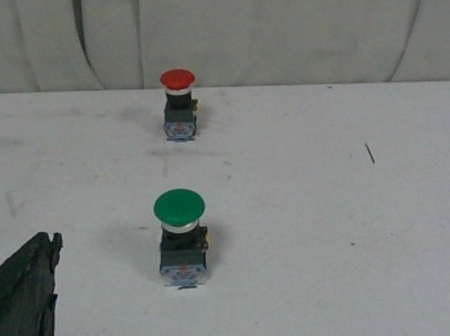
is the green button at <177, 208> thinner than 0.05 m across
yes

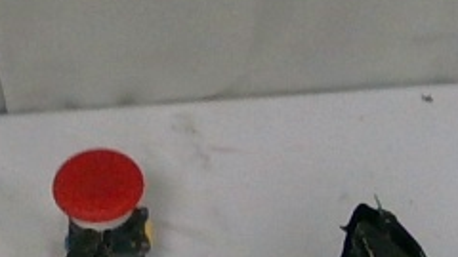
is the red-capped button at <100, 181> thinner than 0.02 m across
no

